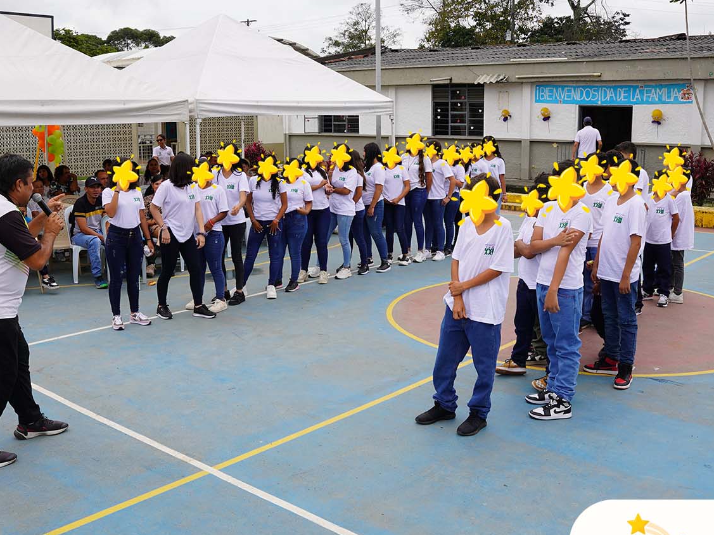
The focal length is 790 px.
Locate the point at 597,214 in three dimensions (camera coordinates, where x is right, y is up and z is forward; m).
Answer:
(2.09, 0.47, 7.00)

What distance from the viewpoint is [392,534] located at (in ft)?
14.3

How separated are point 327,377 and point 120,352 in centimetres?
214

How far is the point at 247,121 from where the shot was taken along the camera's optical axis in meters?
27.8

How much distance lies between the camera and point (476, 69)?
899 inches

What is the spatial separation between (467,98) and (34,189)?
49.2ft

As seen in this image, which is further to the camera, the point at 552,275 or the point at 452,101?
the point at 452,101

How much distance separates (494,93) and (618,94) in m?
3.68

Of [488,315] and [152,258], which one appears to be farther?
[152,258]

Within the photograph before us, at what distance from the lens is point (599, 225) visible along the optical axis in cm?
704

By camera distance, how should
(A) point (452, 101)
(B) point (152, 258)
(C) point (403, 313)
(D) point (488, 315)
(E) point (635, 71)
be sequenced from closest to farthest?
(D) point (488, 315), (C) point (403, 313), (B) point (152, 258), (E) point (635, 71), (A) point (452, 101)

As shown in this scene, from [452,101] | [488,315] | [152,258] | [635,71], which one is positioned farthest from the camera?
[452,101]

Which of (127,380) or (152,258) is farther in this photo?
(152,258)

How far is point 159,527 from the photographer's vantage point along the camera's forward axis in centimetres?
438

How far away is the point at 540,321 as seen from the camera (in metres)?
6.19

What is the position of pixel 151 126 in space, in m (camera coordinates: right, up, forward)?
(-7.61, 5.22, 28.70)

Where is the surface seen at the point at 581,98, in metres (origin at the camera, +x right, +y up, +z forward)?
(5.81, 4.39, 20.79)

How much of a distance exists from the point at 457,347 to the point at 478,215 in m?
0.98

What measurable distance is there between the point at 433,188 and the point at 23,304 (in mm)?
5992

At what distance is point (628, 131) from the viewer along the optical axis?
22.6 meters

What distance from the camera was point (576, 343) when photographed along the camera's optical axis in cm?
605

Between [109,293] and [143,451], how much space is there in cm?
346

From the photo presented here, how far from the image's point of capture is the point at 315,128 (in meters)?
27.5
